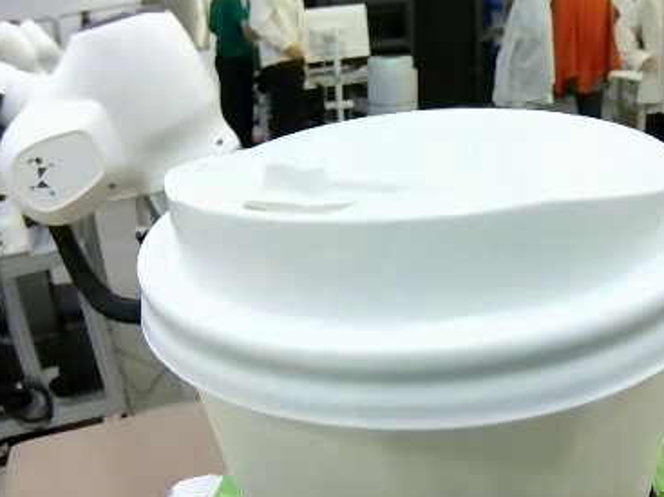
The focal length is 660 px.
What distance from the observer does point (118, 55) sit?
43.3 centimetres

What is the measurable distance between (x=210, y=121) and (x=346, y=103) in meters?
4.87

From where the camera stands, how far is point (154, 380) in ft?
8.14

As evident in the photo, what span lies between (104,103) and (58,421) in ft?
7.05

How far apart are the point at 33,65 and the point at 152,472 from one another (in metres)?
1.80

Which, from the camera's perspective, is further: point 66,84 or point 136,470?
point 136,470

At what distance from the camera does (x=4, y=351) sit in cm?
223.7

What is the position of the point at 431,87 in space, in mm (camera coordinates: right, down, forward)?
(1018, -1690, 6722)

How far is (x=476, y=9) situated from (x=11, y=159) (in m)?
6.82

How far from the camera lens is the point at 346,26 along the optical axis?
4.93 meters

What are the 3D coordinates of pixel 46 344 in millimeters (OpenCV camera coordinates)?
(-1141, 374, 2438)

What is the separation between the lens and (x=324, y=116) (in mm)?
5063

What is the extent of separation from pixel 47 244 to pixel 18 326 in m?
0.29

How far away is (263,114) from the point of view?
15.614ft

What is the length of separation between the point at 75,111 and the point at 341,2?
619.5 centimetres

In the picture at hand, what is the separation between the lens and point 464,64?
672.9 centimetres

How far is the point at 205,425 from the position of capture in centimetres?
89.1

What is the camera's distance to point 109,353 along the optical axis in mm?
2171

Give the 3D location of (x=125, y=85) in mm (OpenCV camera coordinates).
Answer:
(-146, -112, 437)
